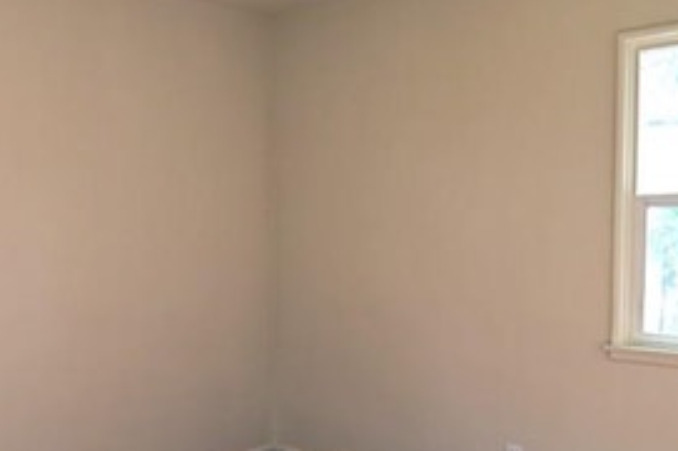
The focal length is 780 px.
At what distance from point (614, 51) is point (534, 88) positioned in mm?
340

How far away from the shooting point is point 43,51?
3438mm

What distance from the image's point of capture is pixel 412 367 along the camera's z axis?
4.05 meters

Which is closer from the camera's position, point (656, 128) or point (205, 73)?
point (656, 128)

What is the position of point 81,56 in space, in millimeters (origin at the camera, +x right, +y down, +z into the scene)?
(-1222, -800, 3597)

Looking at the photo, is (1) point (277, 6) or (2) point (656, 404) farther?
(1) point (277, 6)

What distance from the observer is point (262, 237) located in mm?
4570

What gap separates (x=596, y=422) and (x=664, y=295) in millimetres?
594

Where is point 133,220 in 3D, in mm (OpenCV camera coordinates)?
(-1047, -26, 3854)

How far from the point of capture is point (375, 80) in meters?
4.15

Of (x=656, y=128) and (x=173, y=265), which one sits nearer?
(x=656, y=128)

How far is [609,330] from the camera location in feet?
11.4

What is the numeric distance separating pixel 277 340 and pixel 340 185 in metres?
1.01

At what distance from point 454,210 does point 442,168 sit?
0.21 metres

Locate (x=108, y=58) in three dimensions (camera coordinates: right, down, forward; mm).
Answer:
(-1127, -811, 3727)

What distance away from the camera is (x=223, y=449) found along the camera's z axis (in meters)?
4.35

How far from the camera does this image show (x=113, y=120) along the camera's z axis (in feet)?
12.3

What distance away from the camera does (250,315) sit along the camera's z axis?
14.8 feet

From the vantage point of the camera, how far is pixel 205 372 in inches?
167

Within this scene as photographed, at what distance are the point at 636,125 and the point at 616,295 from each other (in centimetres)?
69

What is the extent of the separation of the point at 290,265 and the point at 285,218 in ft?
0.91
